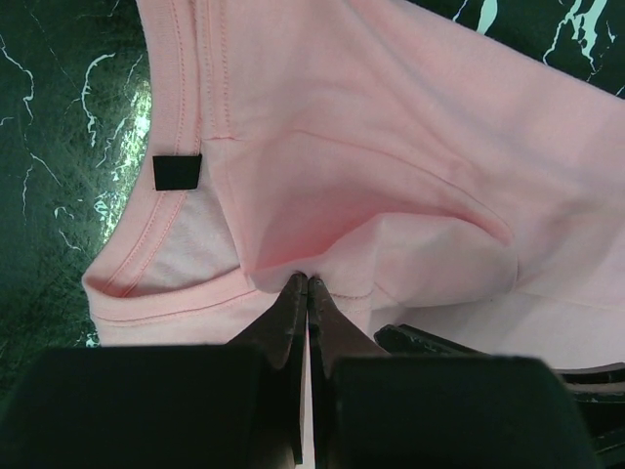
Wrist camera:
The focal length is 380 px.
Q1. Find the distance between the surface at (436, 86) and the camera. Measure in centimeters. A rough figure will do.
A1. About 18 centimeters.

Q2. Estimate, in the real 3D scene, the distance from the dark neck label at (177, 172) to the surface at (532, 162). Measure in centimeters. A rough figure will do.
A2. Estimated: 19 centimeters.

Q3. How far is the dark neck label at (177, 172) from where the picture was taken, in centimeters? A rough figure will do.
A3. Looks like 17 centimeters.

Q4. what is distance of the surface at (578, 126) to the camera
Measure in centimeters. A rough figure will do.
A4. About 20 centimeters from the camera.

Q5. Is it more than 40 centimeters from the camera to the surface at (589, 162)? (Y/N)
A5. N

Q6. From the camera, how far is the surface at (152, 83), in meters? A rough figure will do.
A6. About 0.16 meters.

